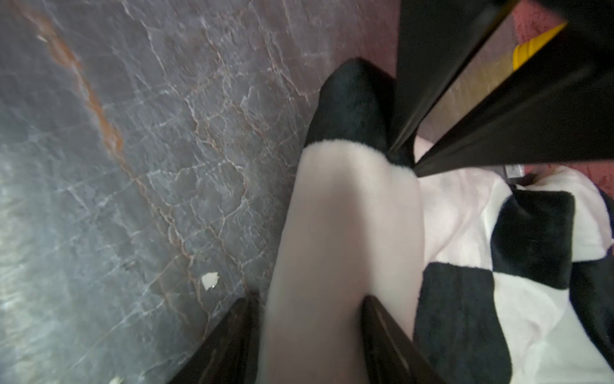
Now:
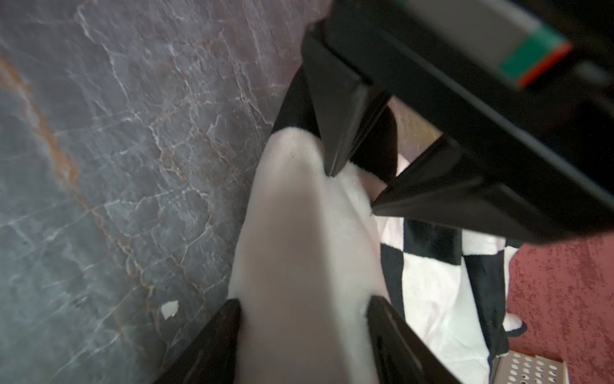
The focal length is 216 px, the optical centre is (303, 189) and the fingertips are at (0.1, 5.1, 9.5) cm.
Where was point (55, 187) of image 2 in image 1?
[104, 156]
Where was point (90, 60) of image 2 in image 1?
[130, 36]
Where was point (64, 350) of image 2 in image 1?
[116, 309]
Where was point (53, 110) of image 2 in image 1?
[101, 84]
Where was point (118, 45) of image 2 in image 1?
[154, 21]
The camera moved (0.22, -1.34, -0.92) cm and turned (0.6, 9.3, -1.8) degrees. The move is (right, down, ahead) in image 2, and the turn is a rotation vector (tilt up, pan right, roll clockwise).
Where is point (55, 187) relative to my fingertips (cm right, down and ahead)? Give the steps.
Match in image 1: (104, 156)
Lens distortion: small
Without the rotation = (104, 156) rotated by (-0.6, -9.3, 1.8) degrees = (29, 144)
Shift in y = 144 − 187 = -43 px
Pixels from centre = 144 − 189 = -45 px
Depth = (focal length × move down − pixels from centre × move ahead) / shift = (216 × (-1.34) − (-45) × (-0.92)) / (-43) = (-289.44 − 41.4) / (-43) = -330.84 / (-43) = 7.7 cm
Right of the camera = (x − centre x) × depth / focal length = (55 − 303) × 7.7 / 216 = -8.8 cm
Down from the camera = (y − centre y) × depth / focal length = (187 − 189) × 7.7 / 216 = -0.1 cm
Offset = (right, down, depth) − fingertips = (-8.8, -0.1, 7.7) − (0.1, 5.1, 9.5) = (-8.9, -5.2, -1.8) cm
Would the fingertips close on that exact spot? no
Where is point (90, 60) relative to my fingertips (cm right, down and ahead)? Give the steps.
Match in image 1: (130, 36)
Lens distortion: small
Without the rotation = (130, 36) rotated by (-0.6, -9.3, 1.8) degrees = (71, 8)
Shift in y = 8 − 60 = -52 px
Pixels from centre = 8 − 189 = -181 px
Depth = (focal length × move down − pixels from centre × move ahead) / shift = (216 × (-1.34) − (-181) × (-0.92)) / (-52) = (-289.44 − 166.52) / (-52) = -455.96 / (-52) = 8.8 cm
Right of the camera ≈ -8.7 cm
Down from the camera ≈ -4.9 cm
Offset = (right, down, depth) − fingertips = (-8.7, -4.9, 8.8) − (0.1, 5.1, 9.5) = (-8.8, -10.0, -0.7) cm
Would the fingertips close on that exact spot? no
